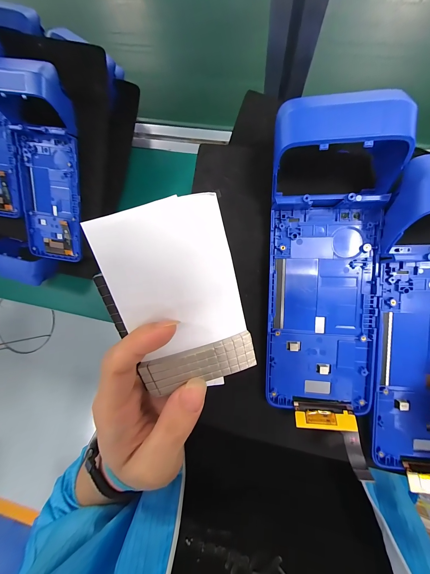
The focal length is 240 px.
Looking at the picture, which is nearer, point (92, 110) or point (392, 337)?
point (392, 337)

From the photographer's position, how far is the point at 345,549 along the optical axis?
23.7 cm

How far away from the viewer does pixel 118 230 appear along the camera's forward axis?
0.14m

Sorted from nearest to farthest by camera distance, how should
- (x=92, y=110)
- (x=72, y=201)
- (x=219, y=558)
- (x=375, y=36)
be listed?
(x=219, y=558) → (x=92, y=110) → (x=72, y=201) → (x=375, y=36)

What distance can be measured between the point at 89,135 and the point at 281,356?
0.35 meters

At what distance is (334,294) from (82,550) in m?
0.30

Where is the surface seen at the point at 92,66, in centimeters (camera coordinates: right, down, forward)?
(-14.1, -25.3, 27.2)

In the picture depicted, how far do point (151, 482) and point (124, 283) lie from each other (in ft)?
0.40

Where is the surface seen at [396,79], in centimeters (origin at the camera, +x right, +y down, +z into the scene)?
(31.8, -36.4, 41.5)

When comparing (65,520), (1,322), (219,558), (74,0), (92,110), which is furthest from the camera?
(1,322)

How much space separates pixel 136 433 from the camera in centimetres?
15.1

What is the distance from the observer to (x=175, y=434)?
14.4cm

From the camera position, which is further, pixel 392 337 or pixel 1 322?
pixel 1 322

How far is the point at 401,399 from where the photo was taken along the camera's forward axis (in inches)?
7.25

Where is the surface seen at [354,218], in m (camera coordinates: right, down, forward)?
(0.108, -0.053, 0.183)

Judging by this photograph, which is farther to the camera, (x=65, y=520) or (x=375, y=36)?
(x=375, y=36)

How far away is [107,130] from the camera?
1.041 feet

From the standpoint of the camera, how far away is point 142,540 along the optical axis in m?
0.19

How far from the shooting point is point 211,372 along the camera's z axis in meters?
0.15

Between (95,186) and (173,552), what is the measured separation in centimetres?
40.4

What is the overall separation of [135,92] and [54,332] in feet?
4.68

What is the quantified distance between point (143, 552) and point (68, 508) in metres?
0.12

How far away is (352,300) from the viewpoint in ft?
0.61
